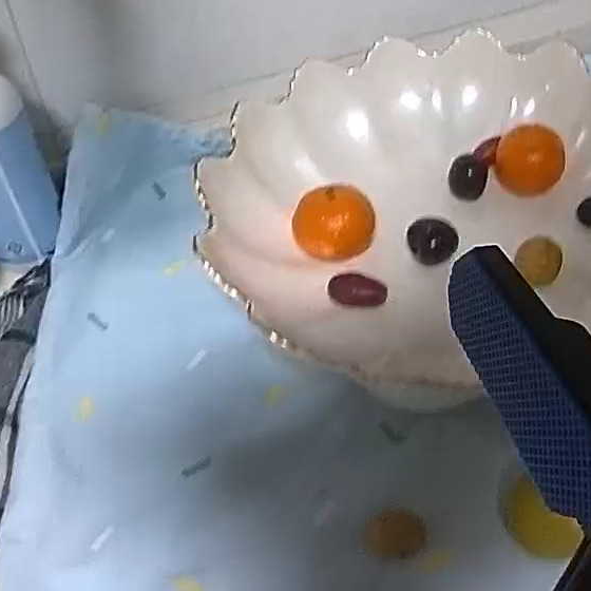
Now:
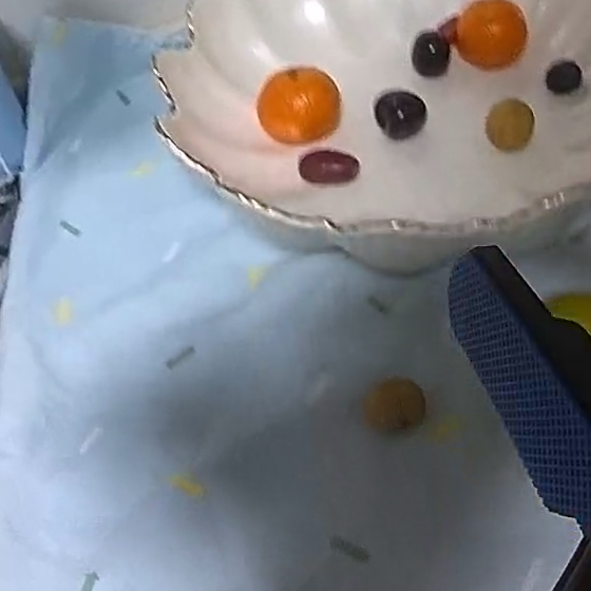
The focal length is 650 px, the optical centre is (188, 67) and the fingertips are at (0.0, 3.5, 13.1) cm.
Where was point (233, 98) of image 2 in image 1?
[269, 210]
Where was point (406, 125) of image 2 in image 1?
[437, 253]
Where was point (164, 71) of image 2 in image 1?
[204, 181]
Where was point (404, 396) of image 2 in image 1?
[405, 529]
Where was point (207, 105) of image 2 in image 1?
[243, 215]
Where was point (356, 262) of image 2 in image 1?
[373, 389]
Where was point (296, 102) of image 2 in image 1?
[330, 223]
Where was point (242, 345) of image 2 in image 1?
[255, 459]
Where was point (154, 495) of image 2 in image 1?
out of view
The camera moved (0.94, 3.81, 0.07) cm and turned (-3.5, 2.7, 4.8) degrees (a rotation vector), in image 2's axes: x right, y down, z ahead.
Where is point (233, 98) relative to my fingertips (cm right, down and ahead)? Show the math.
In image 1: (269, 210)
Lens distortion: small
With the camera's turn undone = (269, 210) rotated by (3.5, -2.7, -4.8) degrees = (247, 162)
Shift in y = 162 - 98 = 64 px
Pixels from centre = 162 - 67 = 95 px
Depth = (focal length * move down - pixels from centre * move ahead) / shift = (650 * 3.81 - 95 * 0.07) / 64 = (2476.5 - 6.65) / 64 = 2469.85 / 64 = 38.6 cm
Right of the camera = (x - centre x) * depth / focal length = (233 - 188) * 38.6 / 650 = 2.7 cm
Down from the camera = (y - centre y) * depth / focal length = (98 - 67) * 38.6 / 650 = 1.8 cm
From the fingertips = (right, down, depth) - fingertips = (2.7, 1.8, 38.6) - (0.0, 3.5, 13.1) = (2.7, -1.7, 25.5) cm
Between the fingers? no
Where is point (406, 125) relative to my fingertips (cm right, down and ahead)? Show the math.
In image 1: (437, 253)
Lens distortion: too large to triangulate
Depth ≈ 33.1 cm
Right of the camera ≈ 11.6 cm
Down from the camera ≈ 3.0 cm
From the fingertips = (right, down, depth) - fingertips = (11.6, 3.0, 33.1) - (0.0, 3.5, 13.1) = (11.6, -0.5, 20.0) cm
Between the fingers? no
